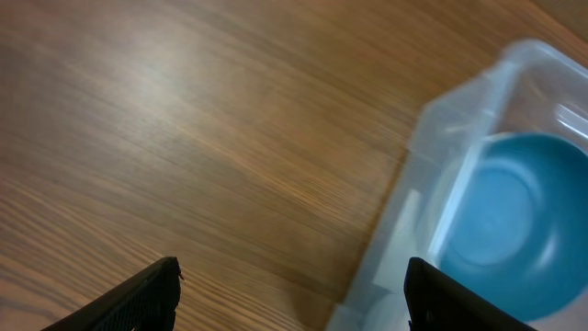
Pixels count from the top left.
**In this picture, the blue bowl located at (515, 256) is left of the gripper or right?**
Right.

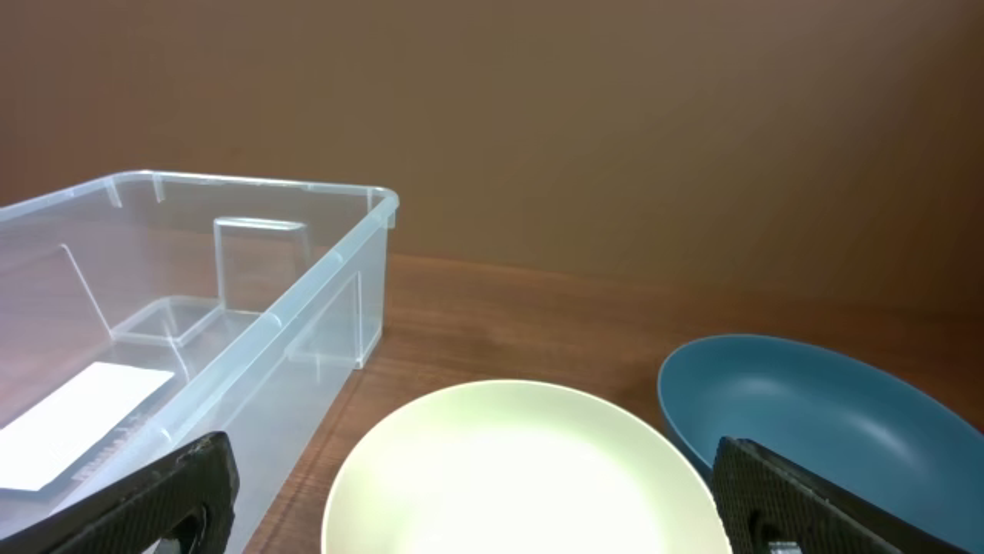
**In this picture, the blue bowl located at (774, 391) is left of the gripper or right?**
Right.

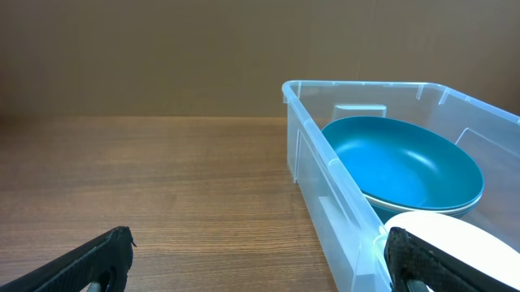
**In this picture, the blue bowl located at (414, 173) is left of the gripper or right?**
Right.

